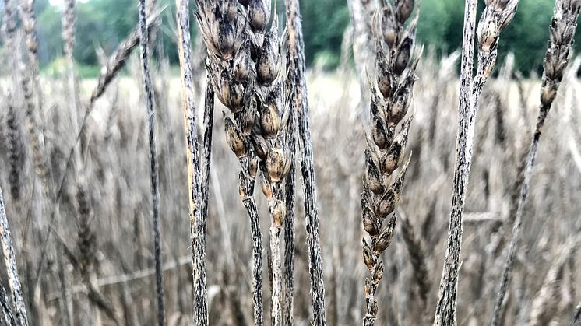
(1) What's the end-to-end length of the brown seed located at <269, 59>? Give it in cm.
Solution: 1.0
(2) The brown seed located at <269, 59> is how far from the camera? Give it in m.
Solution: 0.121
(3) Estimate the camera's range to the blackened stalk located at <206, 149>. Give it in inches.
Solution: 5.5
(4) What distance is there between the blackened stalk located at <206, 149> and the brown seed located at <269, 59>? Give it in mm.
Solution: 28
